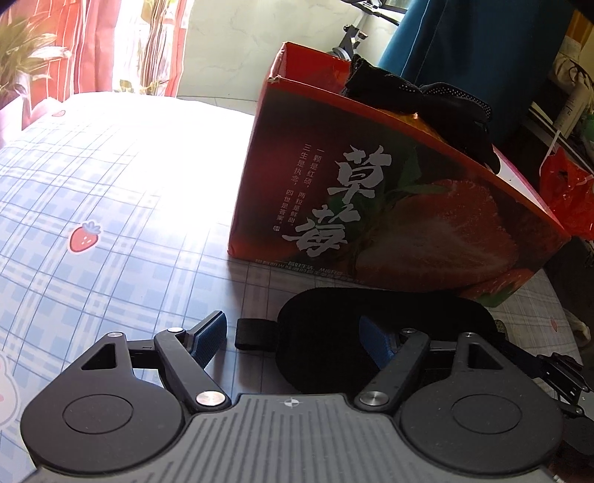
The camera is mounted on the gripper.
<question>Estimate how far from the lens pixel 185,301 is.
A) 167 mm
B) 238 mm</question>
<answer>A</answer>
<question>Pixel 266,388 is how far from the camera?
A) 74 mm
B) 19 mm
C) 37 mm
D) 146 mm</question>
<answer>D</answer>
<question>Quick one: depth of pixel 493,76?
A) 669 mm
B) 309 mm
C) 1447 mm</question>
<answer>B</answer>
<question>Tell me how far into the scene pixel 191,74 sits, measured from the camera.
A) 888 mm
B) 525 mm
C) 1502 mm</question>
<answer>C</answer>
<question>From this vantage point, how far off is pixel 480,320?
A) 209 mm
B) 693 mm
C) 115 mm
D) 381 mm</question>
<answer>A</answer>
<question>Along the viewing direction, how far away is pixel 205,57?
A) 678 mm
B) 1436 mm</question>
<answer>B</answer>
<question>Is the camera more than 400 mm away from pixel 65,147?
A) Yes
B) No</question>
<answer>B</answer>
